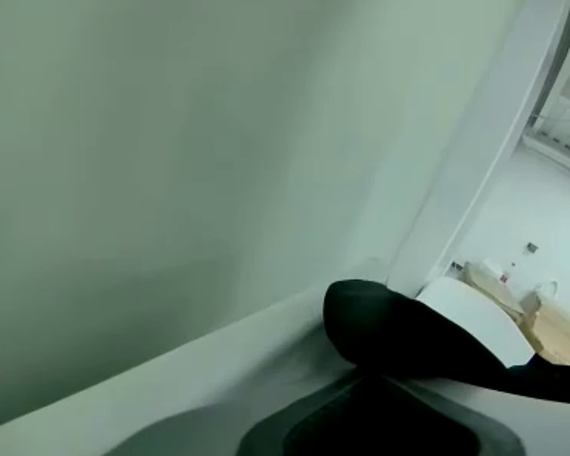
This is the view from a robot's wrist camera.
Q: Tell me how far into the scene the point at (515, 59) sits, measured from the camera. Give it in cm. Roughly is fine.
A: 55 centimeters.
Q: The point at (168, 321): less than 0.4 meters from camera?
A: Yes.
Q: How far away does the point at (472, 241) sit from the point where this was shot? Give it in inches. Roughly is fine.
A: 113 inches.
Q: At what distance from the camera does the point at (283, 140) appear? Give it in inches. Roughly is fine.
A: 10 inches.
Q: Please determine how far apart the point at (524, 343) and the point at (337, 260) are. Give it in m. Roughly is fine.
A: 1.10 meters.
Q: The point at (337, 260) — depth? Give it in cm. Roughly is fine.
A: 52 centimeters.
